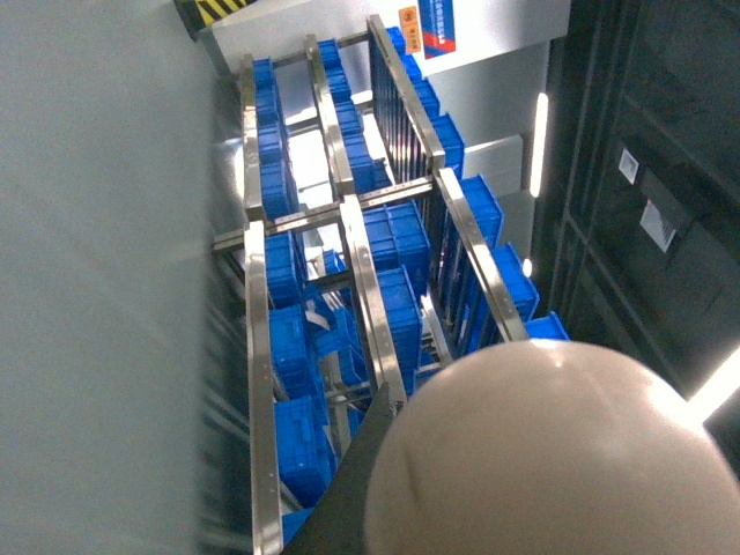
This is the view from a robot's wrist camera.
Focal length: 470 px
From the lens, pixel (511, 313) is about 191.0 centimetres away.
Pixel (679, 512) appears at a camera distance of 6.6 centimetres.
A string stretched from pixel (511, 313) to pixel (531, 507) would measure 191.8 centimetres.
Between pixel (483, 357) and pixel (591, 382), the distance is 2.1 centimetres.
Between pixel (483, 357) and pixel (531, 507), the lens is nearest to pixel (531, 507).
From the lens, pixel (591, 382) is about 8.1 centimetres away.
